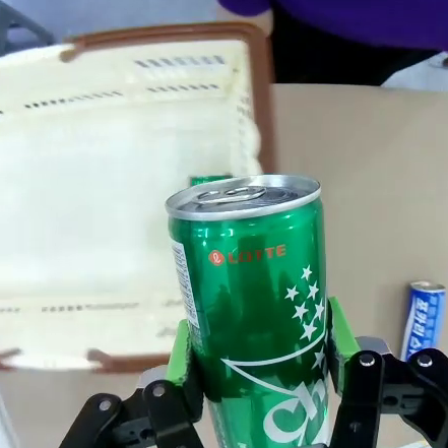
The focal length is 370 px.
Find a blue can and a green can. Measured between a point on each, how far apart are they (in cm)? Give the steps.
Blue can: at (422, 318), depth: about 45.8 cm
Green can: at (251, 303), depth: about 10.5 cm
Gap across the image: about 26.8 cm
Depth gap = 45.8 - 10.5 = 35.3 cm
Distance = sqrt(gap across the image^2 + depth gap^2) = sqrt(26.8^2 + 35.3^2) = 44.3 cm
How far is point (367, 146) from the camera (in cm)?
46.9
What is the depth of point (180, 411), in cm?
9.5
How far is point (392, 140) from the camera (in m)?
0.472
